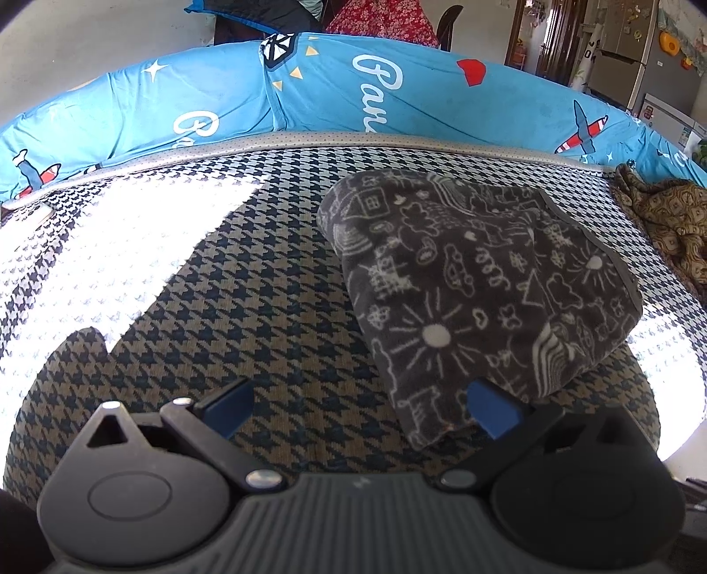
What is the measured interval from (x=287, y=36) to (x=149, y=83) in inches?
9.15

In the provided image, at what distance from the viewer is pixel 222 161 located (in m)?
0.412

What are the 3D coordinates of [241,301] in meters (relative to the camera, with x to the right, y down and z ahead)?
(-0.101, -0.003, 0.268)

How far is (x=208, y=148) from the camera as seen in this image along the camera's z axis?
1.380 ft

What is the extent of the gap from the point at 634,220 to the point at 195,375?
0.693m

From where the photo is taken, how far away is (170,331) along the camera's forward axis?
0.239m

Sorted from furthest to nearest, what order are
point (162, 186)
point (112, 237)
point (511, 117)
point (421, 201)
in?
point (511, 117)
point (162, 186)
point (112, 237)
point (421, 201)

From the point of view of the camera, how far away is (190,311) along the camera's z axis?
25.4 cm

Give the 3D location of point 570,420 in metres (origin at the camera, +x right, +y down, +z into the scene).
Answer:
(0.061, 0.034, 0.078)

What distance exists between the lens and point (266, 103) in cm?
42.0

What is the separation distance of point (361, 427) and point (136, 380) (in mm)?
174

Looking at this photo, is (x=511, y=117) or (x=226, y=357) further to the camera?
(x=511, y=117)

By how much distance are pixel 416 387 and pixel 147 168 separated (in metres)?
0.493

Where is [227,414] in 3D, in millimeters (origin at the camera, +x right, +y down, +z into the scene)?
(-49, 40, 109)

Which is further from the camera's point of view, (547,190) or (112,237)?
(547,190)

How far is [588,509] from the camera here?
4.2 centimetres

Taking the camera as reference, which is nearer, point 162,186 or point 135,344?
point 135,344

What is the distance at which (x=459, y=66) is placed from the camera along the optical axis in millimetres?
436

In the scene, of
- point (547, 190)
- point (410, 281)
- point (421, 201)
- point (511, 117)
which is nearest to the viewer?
point (410, 281)

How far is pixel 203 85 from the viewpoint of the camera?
0.380m

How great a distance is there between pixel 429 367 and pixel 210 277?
212 millimetres

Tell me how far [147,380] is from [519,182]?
21.06 inches

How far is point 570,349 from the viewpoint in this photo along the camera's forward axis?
18.8 cm
